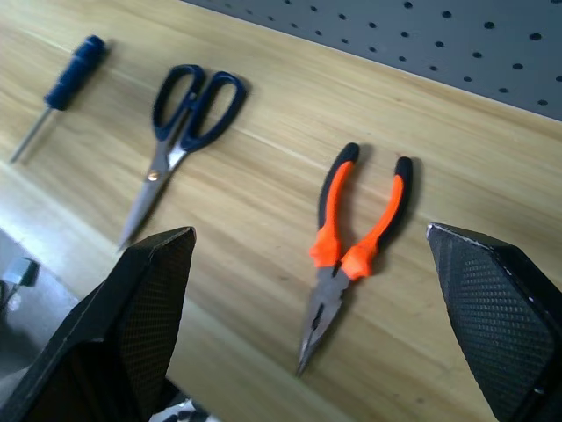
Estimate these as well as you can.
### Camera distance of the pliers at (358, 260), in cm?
around 22.2 cm

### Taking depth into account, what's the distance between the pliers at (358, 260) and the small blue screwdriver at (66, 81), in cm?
around 33.3 cm

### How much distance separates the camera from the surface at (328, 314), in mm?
around 224 mm

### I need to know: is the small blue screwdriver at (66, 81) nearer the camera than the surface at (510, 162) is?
no

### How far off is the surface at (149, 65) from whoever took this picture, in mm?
around 334 mm

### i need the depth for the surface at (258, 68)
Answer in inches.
around 11.7 in

